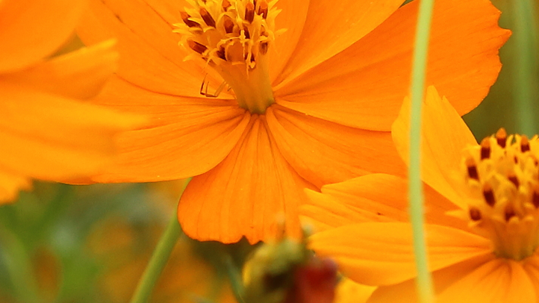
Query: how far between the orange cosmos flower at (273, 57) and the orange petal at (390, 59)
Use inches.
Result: 0.9 inches.
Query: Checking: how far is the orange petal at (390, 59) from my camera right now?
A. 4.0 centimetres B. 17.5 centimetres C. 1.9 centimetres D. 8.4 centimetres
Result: B
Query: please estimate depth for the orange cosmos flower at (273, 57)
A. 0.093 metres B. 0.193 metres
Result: B
